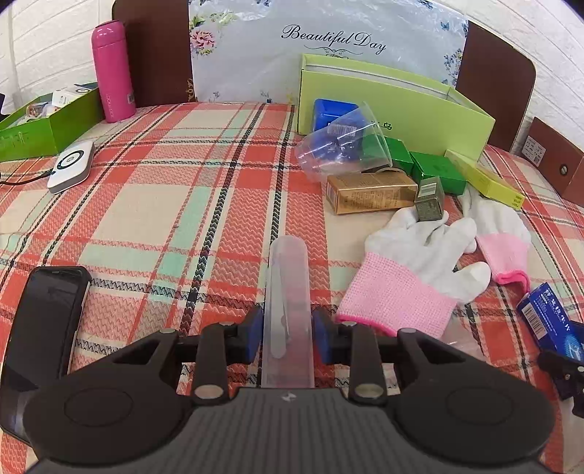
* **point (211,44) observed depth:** 13.8 inches
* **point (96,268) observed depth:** 6.9 inches
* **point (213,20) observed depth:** 12.5 inches
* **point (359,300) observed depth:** 6.4 inches
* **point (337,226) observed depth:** 8.9 inches
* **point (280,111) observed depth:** 15.4 inches
